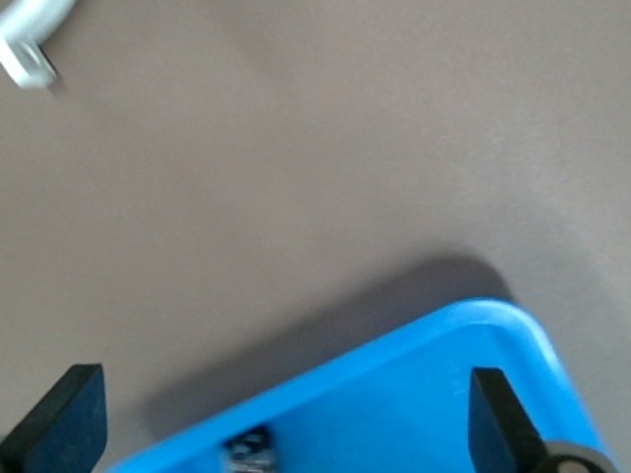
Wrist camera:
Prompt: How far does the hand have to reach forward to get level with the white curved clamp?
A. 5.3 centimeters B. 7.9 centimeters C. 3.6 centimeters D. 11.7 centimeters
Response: D

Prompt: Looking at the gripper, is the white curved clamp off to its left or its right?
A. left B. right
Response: A

